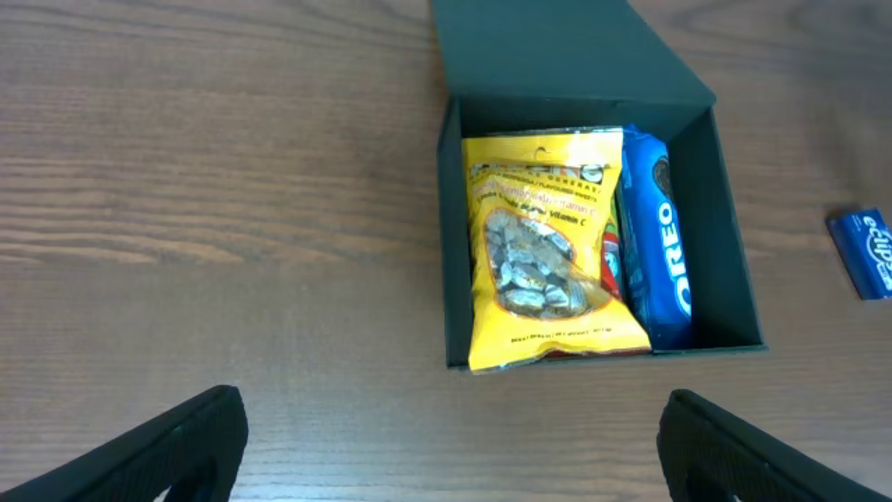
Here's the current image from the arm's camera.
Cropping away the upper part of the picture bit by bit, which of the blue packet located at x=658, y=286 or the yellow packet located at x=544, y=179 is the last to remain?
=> the blue packet
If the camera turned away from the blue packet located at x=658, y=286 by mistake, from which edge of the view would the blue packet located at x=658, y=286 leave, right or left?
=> right
